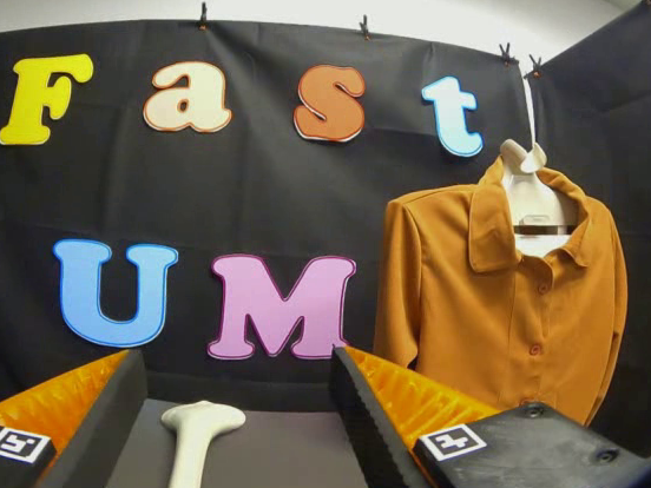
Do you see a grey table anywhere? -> yes
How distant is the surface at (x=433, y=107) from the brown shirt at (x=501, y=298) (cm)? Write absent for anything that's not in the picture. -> 81.9 centimeters
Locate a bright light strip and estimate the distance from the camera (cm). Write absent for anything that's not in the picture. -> absent
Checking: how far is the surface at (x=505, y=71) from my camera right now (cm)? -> 116.6 centimeters
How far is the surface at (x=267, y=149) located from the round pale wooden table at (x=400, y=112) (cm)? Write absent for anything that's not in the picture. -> absent
